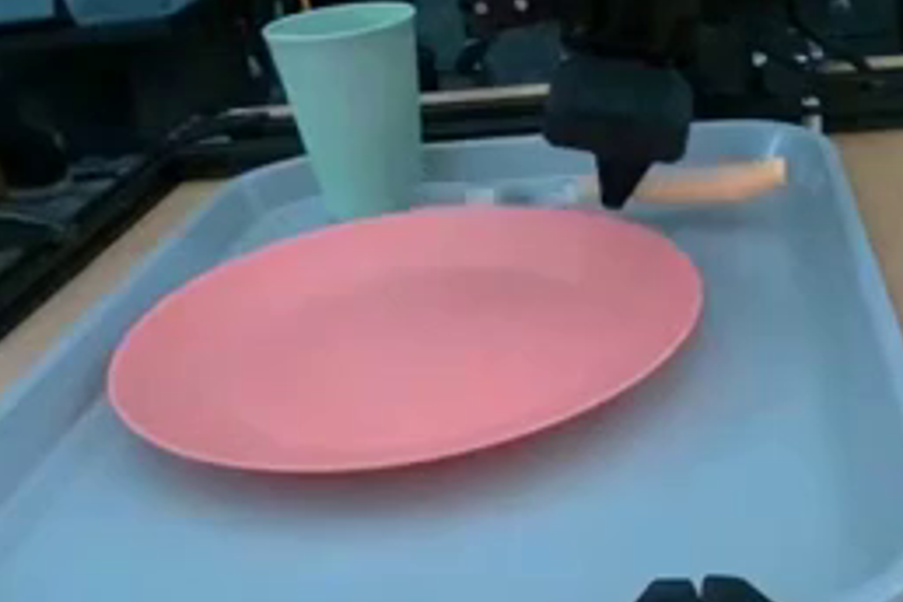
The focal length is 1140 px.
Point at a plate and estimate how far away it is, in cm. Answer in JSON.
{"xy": [411, 334], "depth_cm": 50.1}
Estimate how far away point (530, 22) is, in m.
0.517
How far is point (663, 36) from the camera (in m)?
0.490
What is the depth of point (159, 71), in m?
1.858
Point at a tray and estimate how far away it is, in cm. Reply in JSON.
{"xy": [75, 547], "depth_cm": 39.2}
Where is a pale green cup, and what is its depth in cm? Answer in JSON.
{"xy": [341, 47], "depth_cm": 58.7}
